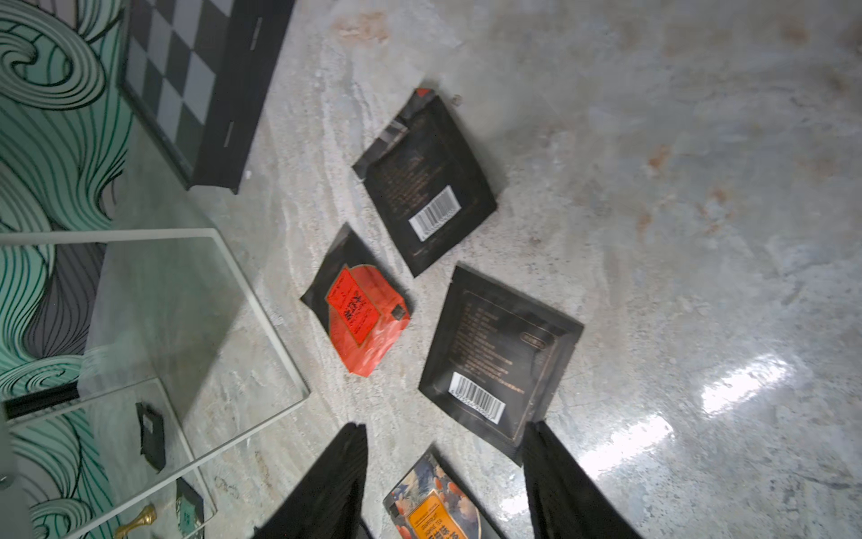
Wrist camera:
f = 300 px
Operator: With respect to the gripper, is the black barcode tea bag at pixel (420, 174) located on the left or on the right?
Robot: Left
Operator: how far do I still have to push forward to be even with the black barcode tea bag at pixel (420, 174)
Round it.
Robot: About 13 cm
Operator: Would the jaws have to travel up or down in the wrist-cam image to be aimed directly at the black barcode tea bag at pixel (420, 174)?
Robot: Up
